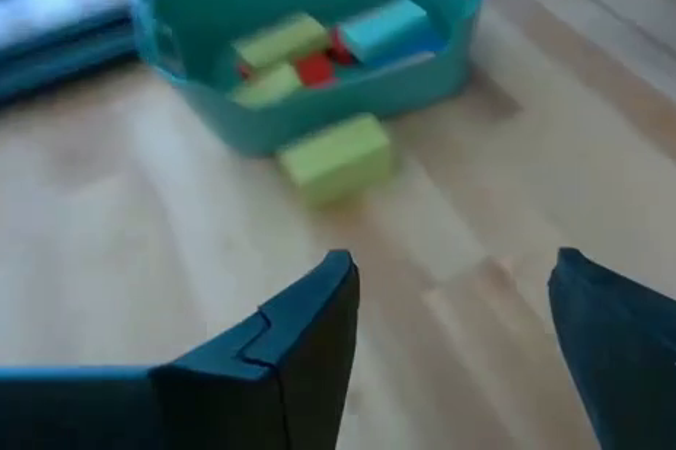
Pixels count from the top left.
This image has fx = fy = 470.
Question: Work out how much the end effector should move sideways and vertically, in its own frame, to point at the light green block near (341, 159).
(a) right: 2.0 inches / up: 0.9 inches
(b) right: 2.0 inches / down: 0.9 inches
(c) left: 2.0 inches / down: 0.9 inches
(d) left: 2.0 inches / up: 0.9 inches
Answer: (c) left: 2.0 inches / down: 0.9 inches

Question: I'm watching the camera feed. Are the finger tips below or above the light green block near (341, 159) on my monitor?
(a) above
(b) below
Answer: (b) below

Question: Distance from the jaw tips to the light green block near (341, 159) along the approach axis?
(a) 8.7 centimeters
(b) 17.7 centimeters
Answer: (b) 17.7 centimeters

